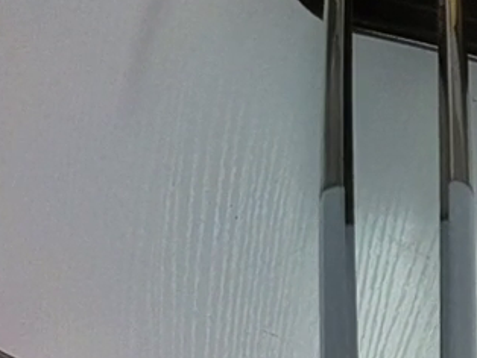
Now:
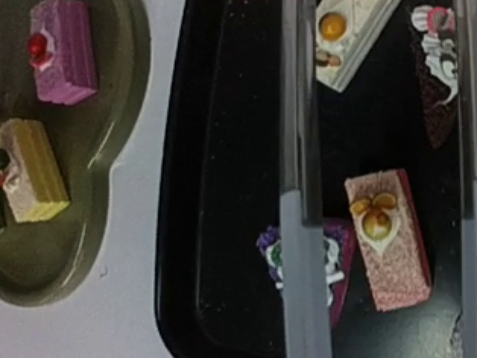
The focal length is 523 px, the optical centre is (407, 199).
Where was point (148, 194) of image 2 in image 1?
out of view
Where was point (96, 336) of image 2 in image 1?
[127, 0]
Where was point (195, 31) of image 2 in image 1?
out of view
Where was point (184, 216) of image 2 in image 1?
out of view
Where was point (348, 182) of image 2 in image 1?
out of view
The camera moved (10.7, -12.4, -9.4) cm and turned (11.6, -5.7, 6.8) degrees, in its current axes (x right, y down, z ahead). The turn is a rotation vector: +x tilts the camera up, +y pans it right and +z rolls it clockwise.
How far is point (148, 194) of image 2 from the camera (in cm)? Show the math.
Same point in image 1: out of view, so can't triangulate
Estimated depth ≈ 29.7 cm
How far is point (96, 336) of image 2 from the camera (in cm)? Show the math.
Same point in image 1: (127, 0)
Lens distortion: too large to triangulate
Estimated depth ≈ 30.6 cm
